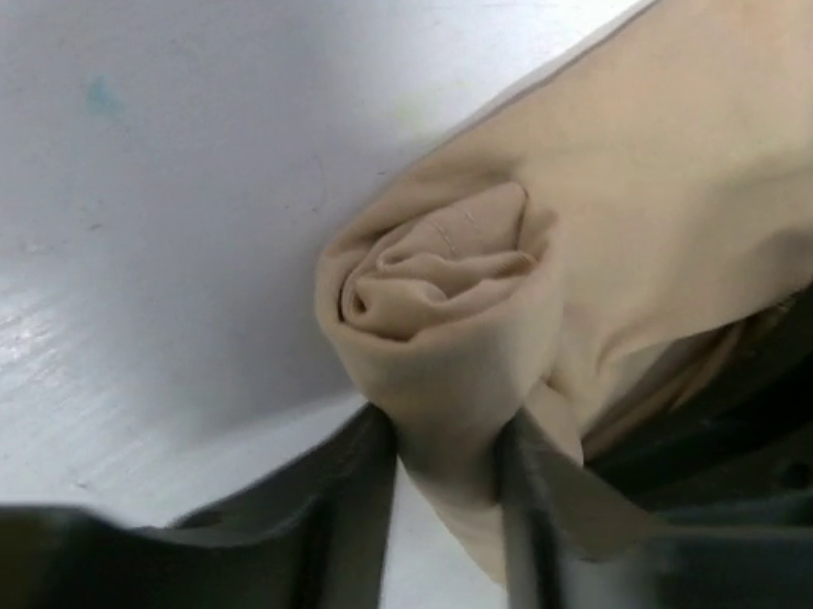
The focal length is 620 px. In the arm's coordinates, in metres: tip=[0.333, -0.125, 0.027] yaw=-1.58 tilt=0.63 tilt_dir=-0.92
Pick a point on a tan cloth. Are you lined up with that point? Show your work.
Tan cloth: pixel (675, 183)
Spot straight below the gripper: (448, 409)
Offset right in the picture: about 0.077 m
Offset up in the picture: about 0.043 m
Picture right, in the arm's axes = (cos(yaw), sin(yaw)) = (cos(-1.58), sin(-1.58)) = (-0.009, -1.000)
Picture up, in the arm's axes = (-sin(yaw), cos(yaw)) = (1.000, -0.009)
Move = offset right * picture right + offset up * picture up = 0.077 * (-0.009, -1.000) + 0.043 * (1.000, -0.009) = (0.042, -0.077) m
Goal = tip + move = (0.333, -0.125) + (0.042, -0.077) = (0.375, -0.202) m
Distance to move = sqrt(0.042^2 + (-0.077)^2) = 0.088 m
Lined up (within 0.02 m)? 0.088 >= 0.02, so no
